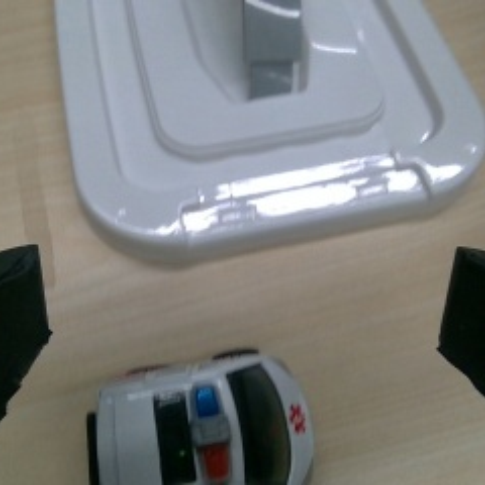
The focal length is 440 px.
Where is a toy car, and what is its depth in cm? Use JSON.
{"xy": [197, 423], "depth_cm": 10.3}
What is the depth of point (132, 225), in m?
0.160
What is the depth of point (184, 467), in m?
0.100
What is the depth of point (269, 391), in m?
0.115
